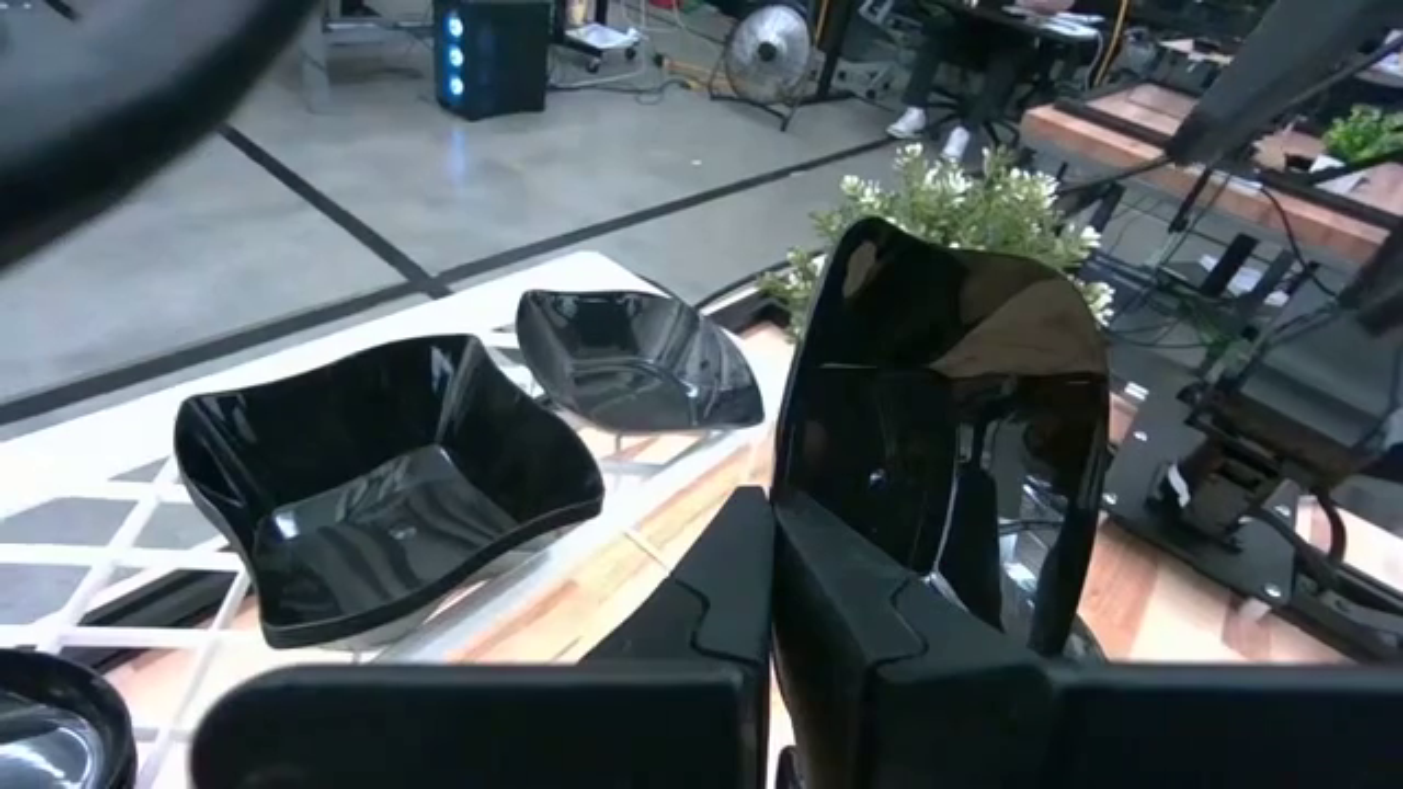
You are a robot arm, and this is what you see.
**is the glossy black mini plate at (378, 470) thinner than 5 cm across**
nope

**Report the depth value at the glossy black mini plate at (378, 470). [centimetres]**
22.4 cm

